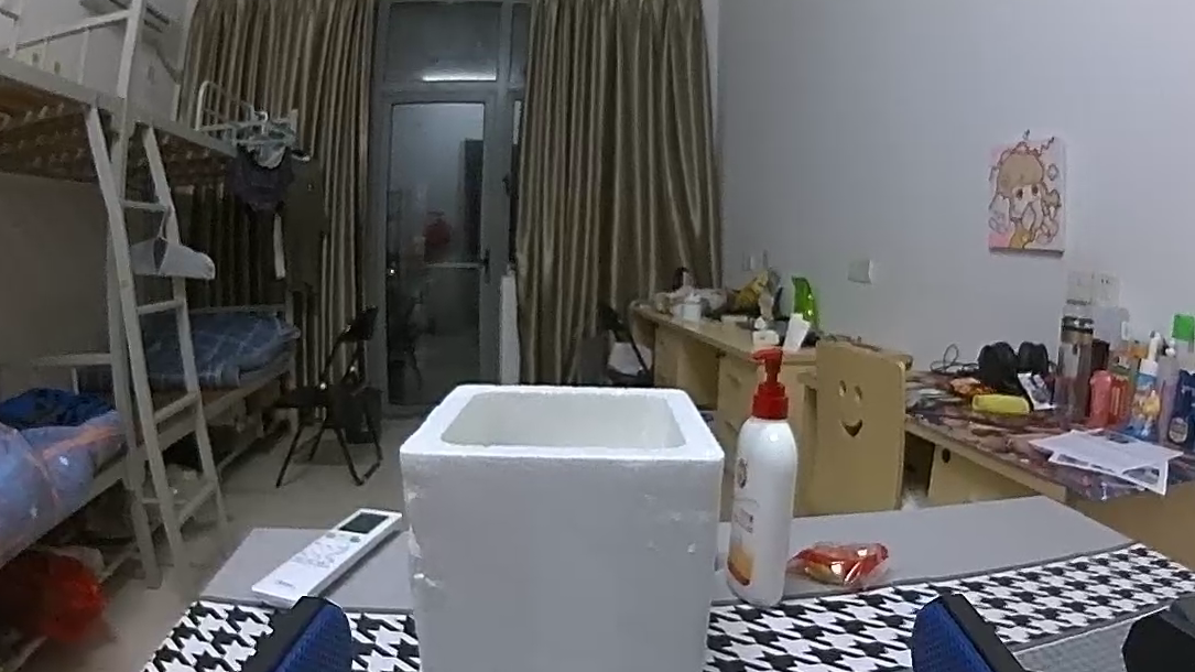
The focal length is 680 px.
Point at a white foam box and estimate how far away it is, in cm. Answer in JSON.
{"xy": [560, 512], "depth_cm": 35.1}
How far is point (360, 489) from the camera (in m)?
2.771
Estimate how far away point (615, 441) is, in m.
0.510
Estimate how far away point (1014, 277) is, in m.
1.603
